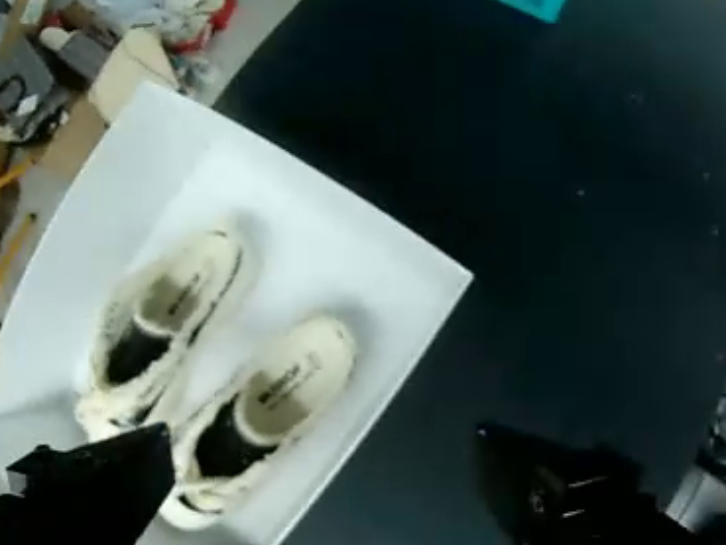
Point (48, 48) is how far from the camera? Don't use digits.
One thousand eighty-six millimetres.

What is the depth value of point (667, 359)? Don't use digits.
Three hundred fifty-three millimetres.

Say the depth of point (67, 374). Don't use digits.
Three hundred eighty-three millimetres.

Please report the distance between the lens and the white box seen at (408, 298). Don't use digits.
Three hundred seventy-nine millimetres.

